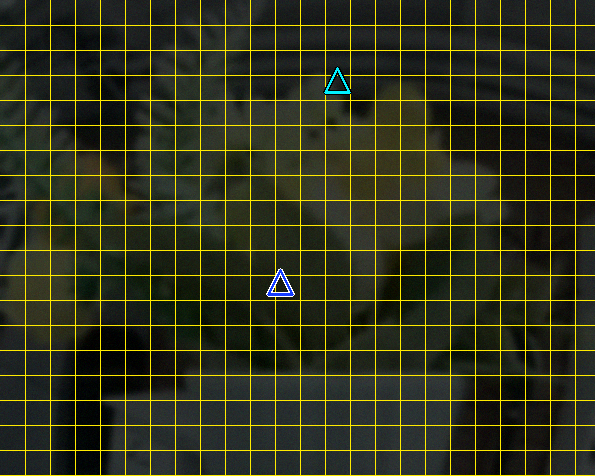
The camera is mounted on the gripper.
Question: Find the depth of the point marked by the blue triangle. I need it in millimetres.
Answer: 54mm

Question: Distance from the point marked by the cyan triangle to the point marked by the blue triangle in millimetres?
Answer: 1973mm

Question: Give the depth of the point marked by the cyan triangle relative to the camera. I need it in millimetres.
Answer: 1795mm

